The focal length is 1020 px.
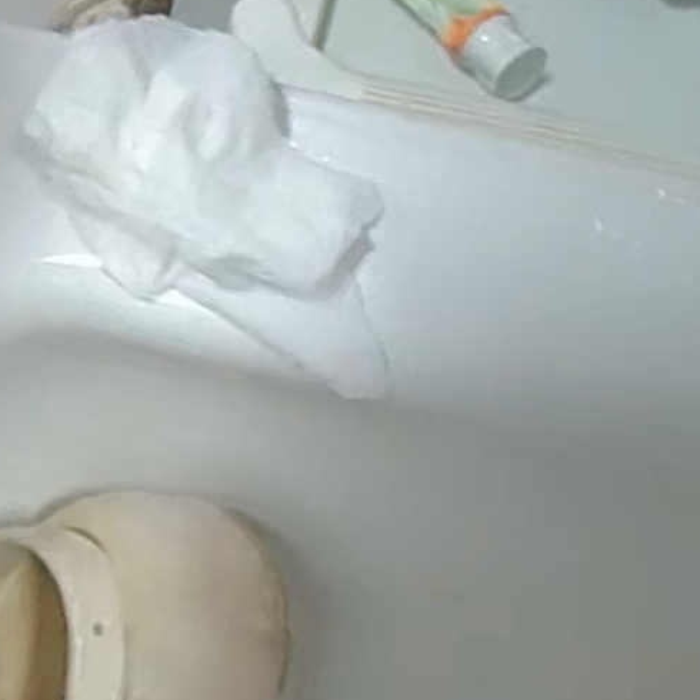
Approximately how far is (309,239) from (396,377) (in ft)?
0.189

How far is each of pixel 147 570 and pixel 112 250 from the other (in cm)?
10.0

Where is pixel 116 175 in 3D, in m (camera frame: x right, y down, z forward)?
(-0.069, -0.052, 0.301)

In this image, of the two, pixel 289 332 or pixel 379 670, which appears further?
pixel 379 670

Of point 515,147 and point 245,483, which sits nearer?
point 515,147

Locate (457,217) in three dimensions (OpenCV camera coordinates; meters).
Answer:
(0.035, -0.043, 0.324)

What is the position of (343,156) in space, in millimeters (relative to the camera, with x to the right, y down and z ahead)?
(-2, -62, 320)

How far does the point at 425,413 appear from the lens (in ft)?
1.113

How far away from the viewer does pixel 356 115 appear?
326 millimetres

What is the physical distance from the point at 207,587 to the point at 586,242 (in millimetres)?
164

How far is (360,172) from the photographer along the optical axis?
1.045 feet

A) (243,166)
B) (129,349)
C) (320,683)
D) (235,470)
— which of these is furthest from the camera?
(320,683)

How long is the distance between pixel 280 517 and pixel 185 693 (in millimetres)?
84

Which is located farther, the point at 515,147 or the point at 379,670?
the point at 379,670

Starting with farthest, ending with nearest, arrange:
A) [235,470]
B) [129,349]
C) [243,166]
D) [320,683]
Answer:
1. [320,683]
2. [235,470]
3. [129,349]
4. [243,166]

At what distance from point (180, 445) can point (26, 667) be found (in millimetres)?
93

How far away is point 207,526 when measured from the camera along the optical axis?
35.5 cm

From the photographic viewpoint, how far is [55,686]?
0.370 m

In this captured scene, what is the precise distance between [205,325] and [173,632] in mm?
94

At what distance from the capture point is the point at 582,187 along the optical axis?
31.9 centimetres

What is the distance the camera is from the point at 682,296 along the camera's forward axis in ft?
1.079

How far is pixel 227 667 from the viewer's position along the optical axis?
33.0 cm

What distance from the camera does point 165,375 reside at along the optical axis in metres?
0.345
